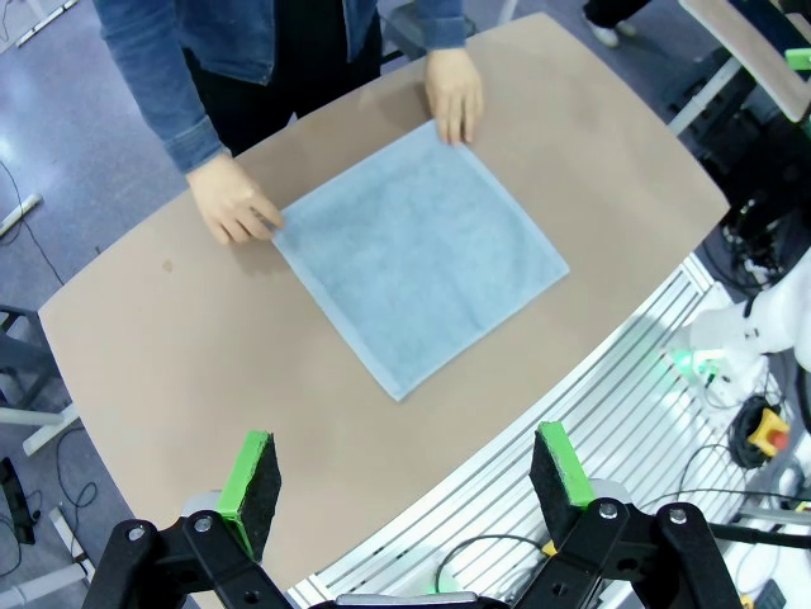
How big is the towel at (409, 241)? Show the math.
Real size ≈ 33.6 cm
Edges: (353, 167), (482, 337)
Apparent size = √((482 − 353)² + (337 − 167)²) = 213 px
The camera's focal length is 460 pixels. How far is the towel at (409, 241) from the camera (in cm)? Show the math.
Distance from the camera = focal length × real size ÷ apparent size = 460 × 33.6 ÷ 213 = 72.6 cm
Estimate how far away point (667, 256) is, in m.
0.723
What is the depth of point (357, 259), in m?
0.676
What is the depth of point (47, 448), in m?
1.328
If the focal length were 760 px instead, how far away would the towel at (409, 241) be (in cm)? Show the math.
Distance from the camera = focal length × real size ÷ apparent size = 760 × 33.6 ÷ 213 = 119.9 cm
